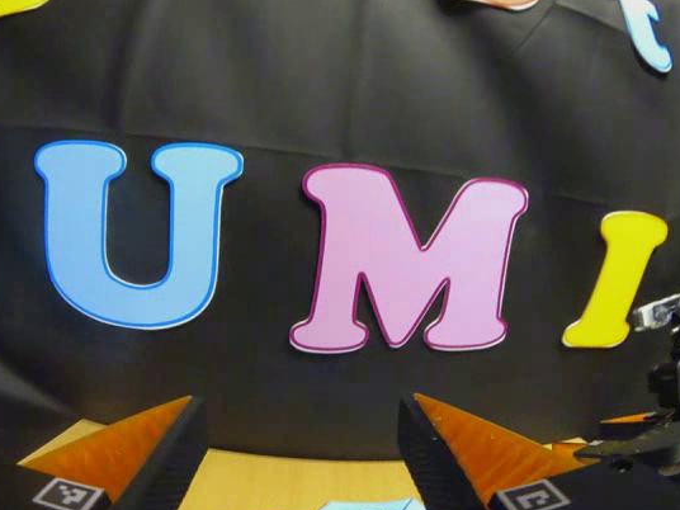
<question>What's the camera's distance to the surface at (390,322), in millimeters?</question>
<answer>I'd say 621 millimeters.</answer>
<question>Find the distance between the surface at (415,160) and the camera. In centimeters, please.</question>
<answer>That's 57.9 centimeters.</answer>
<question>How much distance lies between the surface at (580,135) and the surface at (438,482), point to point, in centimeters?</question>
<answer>Roughly 69.7 centimeters in a straight line.</answer>
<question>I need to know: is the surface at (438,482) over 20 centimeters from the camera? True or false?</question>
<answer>False.</answer>
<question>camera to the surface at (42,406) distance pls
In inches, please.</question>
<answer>About 24.2 inches.</answer>
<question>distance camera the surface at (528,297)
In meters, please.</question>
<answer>I'd estimate 0.641 meters.</answer>
